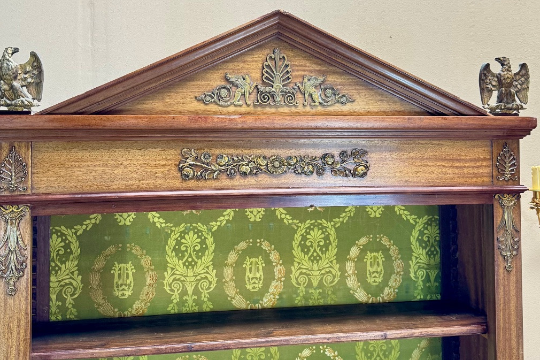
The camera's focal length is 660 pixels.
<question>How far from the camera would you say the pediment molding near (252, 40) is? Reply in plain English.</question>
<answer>Looking through the camera, the pediment molding near (252, 40) is about 1.43 meters away.</answer>
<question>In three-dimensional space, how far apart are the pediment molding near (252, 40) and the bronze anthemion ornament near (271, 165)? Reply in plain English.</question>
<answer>The real-world distance between the pediment molding near (252, 40) and the bronze anthemion ornament near (271, 165) is approximately 0.27 meters.</answer>
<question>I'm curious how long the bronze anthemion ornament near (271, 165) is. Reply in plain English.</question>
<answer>The length of the bronze anthemion ornament near (271, 165) is about 0.41 meters.</answer>
